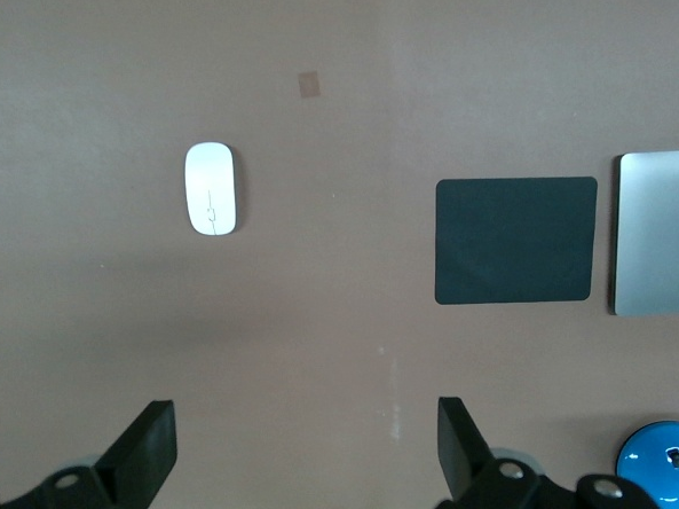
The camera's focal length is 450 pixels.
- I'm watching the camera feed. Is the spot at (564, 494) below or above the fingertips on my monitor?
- below
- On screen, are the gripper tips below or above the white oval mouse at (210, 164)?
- below
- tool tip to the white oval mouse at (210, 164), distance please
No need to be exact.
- around 43 cm
